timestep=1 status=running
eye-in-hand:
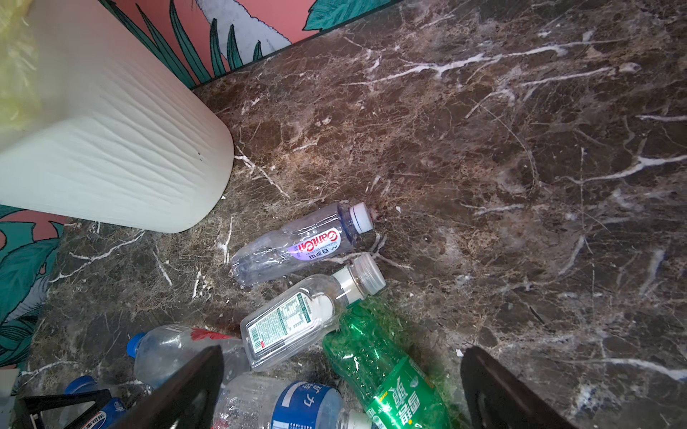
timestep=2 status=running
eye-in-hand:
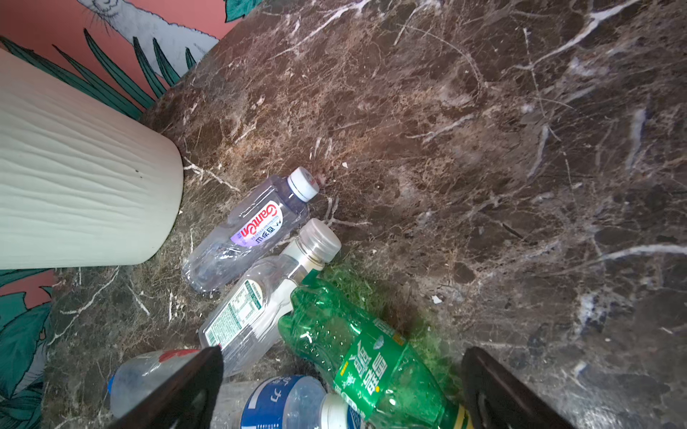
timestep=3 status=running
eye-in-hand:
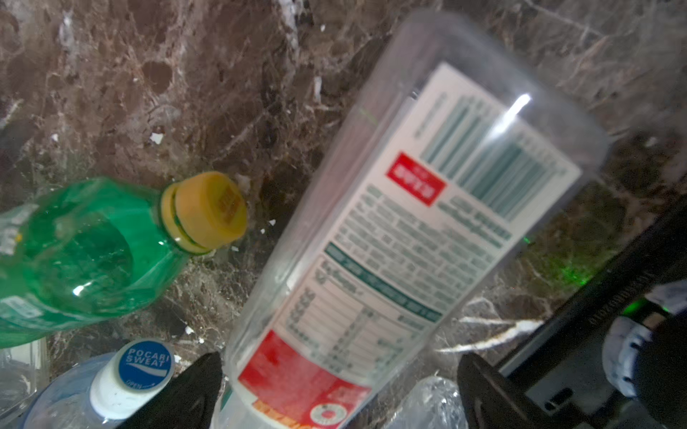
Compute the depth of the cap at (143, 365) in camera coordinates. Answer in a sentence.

It's roughly 0.127 m from the lens.

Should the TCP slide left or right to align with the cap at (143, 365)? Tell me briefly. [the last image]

Left, judging by the image.

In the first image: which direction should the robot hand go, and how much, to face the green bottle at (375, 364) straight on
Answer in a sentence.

Move 0.032 m to the right and 0.114 m down.

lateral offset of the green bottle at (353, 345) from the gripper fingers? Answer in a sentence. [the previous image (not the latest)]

It's 0.011 m to the right.

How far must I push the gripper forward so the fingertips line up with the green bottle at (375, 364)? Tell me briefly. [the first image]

About 0.076 m, forward only.

